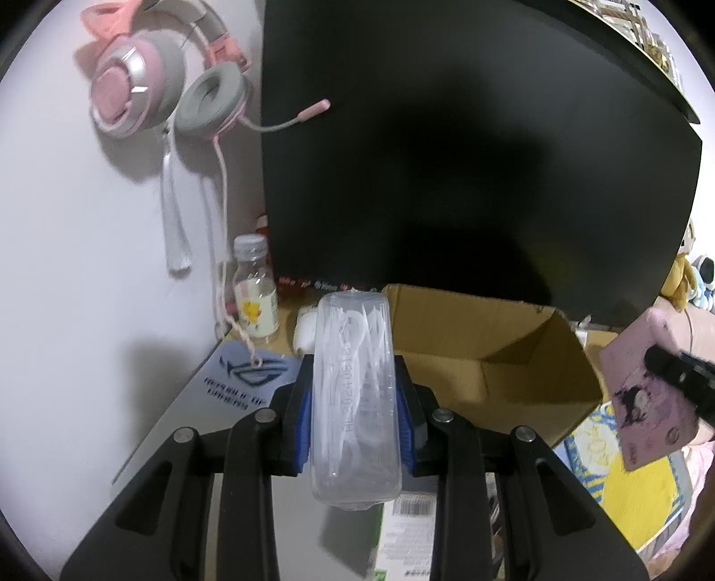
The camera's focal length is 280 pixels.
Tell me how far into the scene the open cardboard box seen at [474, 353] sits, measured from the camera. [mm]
337 millimetres
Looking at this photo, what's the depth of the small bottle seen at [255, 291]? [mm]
329 millimetres
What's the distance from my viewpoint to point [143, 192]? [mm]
219 millimetres
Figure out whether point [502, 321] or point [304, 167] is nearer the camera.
point [304, 167]
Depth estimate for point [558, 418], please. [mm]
167 millimetres
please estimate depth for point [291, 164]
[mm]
249 millimetres
